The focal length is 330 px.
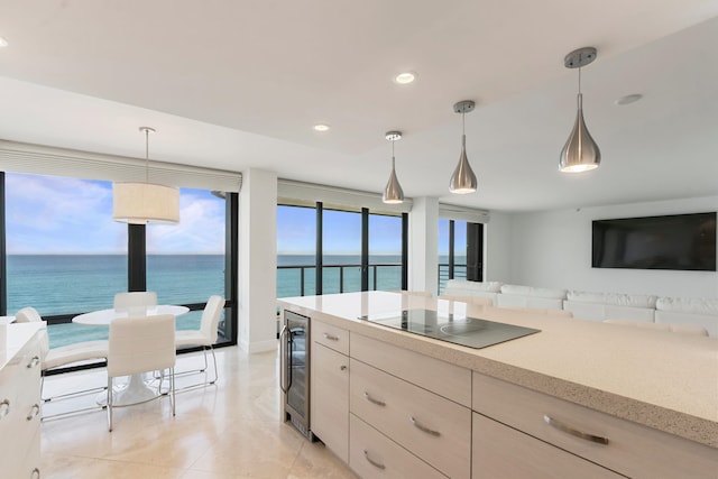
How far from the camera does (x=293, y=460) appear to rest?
196 centimetres

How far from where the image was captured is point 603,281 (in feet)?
22.5

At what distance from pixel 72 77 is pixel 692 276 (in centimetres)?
849

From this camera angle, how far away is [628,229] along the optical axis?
6.41 metres

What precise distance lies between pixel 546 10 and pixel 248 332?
3.99 m

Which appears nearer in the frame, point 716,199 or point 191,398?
point 191,398

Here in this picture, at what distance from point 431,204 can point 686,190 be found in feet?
12.8

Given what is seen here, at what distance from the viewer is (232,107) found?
1.86 meters

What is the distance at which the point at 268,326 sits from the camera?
162 inches

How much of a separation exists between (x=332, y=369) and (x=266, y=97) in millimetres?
1576

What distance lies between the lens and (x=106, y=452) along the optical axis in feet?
6.68

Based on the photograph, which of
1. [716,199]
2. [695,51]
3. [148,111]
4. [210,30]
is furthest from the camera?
[716,199]

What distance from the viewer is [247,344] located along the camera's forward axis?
157 inches

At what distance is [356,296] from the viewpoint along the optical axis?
2.66m

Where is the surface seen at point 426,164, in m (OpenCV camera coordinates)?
(0.79, -0.87, 3.77)

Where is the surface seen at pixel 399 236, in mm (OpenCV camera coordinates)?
(801, -66, 6359)

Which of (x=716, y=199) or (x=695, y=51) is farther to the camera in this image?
(x=716, y=199)

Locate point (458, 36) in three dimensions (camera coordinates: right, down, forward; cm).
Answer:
(38, -78, 124)

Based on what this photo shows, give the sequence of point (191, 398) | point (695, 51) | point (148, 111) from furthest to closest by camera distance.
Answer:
point (191, 398) → point (148, 111) → point (695, 51)

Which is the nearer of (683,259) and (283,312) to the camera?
(283,312)

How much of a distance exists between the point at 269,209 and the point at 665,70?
3.68m

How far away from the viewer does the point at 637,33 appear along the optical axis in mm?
1211

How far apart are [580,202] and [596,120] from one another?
4829 millimetres
